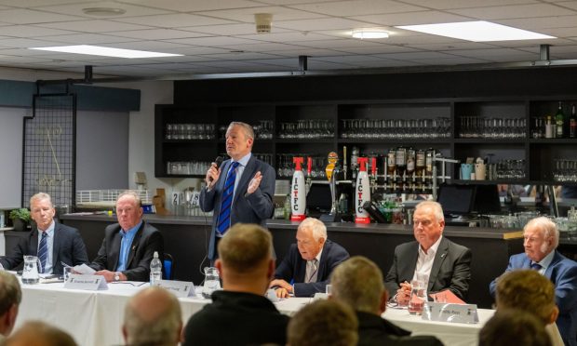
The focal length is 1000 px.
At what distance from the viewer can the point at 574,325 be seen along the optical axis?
5.87 metres

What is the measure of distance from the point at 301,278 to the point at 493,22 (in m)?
2.21

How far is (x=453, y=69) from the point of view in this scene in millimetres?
8617

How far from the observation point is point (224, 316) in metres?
3.38

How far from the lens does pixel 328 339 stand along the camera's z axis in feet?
8.41

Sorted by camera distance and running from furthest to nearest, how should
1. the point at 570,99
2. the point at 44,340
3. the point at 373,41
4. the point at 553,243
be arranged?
the point at 570,99 → the point at 373,41 → the point at 553,243 → the point at 44,340

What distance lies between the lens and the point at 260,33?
23.8 ft

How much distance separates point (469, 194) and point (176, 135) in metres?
3.86

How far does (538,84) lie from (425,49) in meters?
2.18

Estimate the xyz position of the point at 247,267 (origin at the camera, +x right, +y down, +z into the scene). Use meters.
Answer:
(-0.15, 0.34, 3.57)

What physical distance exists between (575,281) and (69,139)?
6888mm

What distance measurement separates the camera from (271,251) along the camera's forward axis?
3668mm

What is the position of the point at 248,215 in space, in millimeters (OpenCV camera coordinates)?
(-277, 290, 6809)

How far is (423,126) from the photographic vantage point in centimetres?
1066

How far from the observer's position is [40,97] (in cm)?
1091

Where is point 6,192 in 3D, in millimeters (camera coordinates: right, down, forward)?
(-3030, 205, 10719)

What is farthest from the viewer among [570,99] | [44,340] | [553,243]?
[570,99]

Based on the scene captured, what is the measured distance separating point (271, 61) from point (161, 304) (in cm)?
712

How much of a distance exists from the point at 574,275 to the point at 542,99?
444 centimetres

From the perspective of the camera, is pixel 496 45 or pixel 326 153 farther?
pixel 326 153

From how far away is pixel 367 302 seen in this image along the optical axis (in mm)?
3381

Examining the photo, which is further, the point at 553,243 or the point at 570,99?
the point at 570,99

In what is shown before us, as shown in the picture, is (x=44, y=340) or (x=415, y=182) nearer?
(x=44, y=340)
